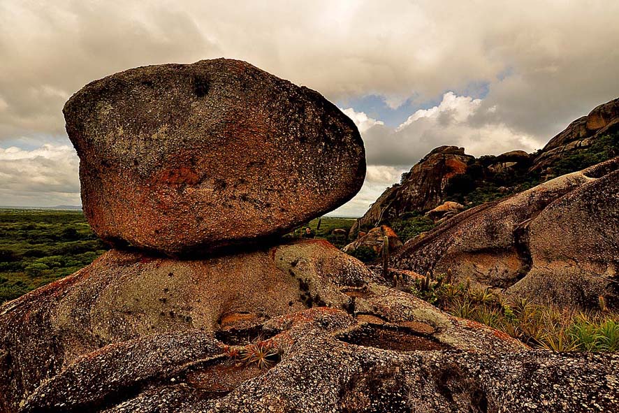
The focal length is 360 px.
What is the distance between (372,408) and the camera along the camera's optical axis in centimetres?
503

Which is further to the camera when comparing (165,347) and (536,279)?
(536,279)

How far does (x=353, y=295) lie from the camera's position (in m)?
10.0

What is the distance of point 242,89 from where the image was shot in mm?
9695

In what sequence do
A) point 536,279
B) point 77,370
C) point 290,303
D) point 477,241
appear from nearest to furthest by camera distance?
point 77,370 → point 290,303 → point 536,279 → point 477,241

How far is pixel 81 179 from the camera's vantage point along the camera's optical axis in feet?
35.9

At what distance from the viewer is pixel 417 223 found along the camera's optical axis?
113 feet

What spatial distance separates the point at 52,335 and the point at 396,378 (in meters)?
8.53

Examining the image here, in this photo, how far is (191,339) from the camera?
686 cm

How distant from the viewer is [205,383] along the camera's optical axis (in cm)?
568

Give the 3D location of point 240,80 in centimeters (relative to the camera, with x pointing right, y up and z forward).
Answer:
(-189, 345, 977)

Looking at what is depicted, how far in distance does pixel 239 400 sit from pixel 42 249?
3205 inches

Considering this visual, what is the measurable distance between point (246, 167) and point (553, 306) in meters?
11.4

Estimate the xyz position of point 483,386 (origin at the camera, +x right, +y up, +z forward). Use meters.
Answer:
(2.39, -2.46, 4.88)

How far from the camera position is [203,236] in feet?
31.9

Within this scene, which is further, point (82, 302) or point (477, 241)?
point (477, 241)

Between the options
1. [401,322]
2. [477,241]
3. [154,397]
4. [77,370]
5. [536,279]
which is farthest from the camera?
[477,241]

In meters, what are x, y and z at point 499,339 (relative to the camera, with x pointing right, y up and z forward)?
(3.66, -2.56, 6.84)

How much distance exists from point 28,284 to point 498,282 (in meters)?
50.4

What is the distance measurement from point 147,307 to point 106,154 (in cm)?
423

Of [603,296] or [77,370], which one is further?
[603,296]

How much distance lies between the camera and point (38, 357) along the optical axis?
28.4ft

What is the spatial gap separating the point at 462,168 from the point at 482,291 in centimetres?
3871
